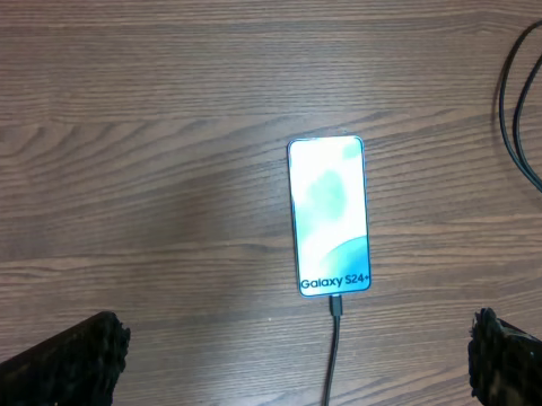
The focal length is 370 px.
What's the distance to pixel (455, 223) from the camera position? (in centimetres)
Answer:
38.2
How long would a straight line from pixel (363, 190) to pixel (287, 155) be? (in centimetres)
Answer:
8.4
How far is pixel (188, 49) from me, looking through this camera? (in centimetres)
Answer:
35.9
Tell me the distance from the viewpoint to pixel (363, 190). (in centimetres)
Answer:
36.5
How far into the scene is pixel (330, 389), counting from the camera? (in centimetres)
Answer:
38.2
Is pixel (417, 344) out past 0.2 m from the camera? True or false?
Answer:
True.
